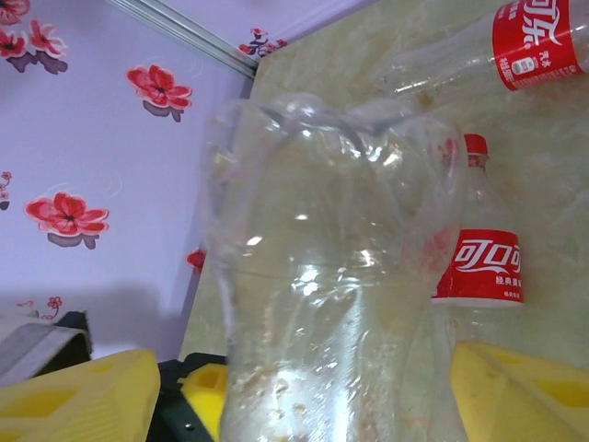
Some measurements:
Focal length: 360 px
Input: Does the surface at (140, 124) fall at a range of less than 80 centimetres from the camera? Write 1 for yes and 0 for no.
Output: 1
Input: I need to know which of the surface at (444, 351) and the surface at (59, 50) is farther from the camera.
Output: surface at (59, 50)
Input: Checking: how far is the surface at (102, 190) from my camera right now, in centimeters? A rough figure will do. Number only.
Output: 61
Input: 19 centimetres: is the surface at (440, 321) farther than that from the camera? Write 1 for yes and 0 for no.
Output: 1
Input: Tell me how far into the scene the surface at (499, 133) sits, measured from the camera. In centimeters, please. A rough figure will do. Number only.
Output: 30
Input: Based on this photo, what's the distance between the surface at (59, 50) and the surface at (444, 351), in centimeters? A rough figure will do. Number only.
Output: 67
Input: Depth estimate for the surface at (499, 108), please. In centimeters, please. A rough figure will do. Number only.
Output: 30
